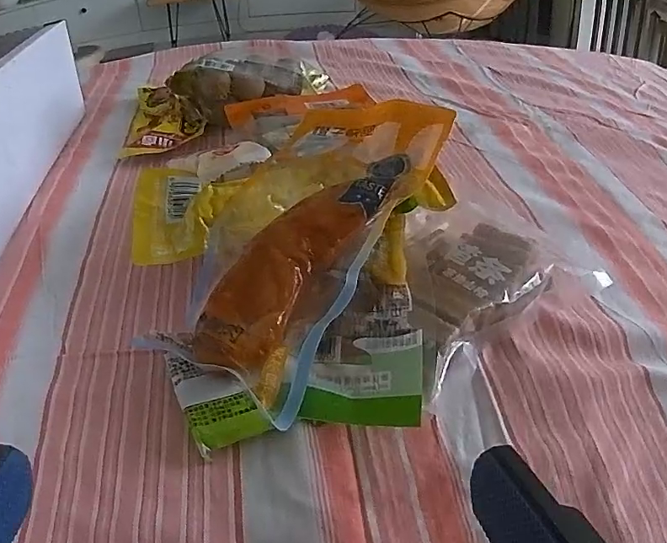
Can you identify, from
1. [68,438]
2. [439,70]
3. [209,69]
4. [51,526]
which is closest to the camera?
[51,526]

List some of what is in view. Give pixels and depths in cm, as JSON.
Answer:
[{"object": "orange packet", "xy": [300, 260], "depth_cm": 21.6}, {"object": "green packet", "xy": [350, 395], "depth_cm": 19.4}]

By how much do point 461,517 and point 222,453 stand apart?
9.4 centimetres

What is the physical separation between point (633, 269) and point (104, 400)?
0.303 meters

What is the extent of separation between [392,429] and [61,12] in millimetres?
3001

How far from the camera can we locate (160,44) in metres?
2.556

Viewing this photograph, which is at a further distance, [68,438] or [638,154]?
[638,154]

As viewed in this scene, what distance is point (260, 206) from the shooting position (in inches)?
9.56

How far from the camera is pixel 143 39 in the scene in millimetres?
2525

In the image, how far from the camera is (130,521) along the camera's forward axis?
6.39 inches

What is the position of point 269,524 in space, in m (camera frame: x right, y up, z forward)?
(-0.020, -0.088, 0.166)

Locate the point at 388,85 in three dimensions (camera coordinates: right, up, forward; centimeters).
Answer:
(5.9, 18.5, 49.9)

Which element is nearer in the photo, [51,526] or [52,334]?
[51,526]

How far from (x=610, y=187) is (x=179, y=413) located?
1.126 feet

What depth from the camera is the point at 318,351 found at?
201 millimetres

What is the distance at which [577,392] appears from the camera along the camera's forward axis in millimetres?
212

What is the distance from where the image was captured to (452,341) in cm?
21.4

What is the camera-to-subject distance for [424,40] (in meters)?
0.647
